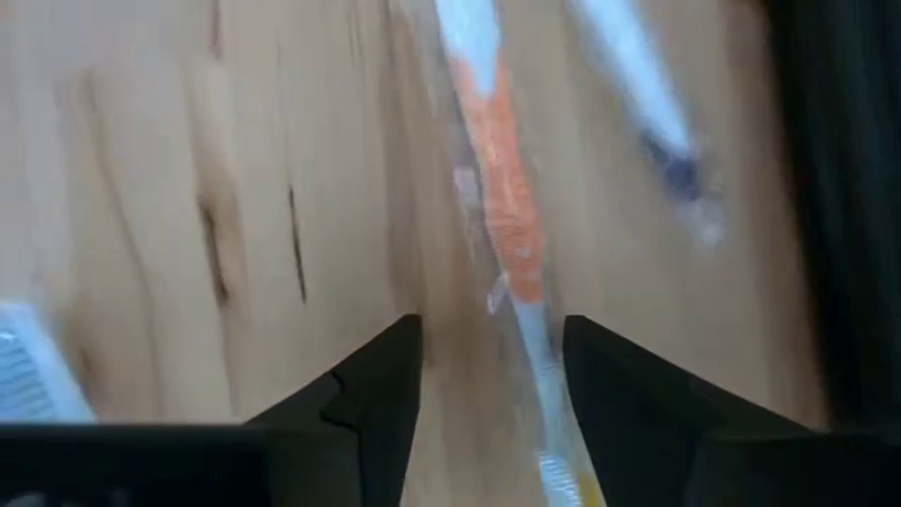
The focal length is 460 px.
Does the blurred orange-handled toothbrush at 508,268 lie closer than 4.1 cm to the tips of the claw? Return a boolean.

true

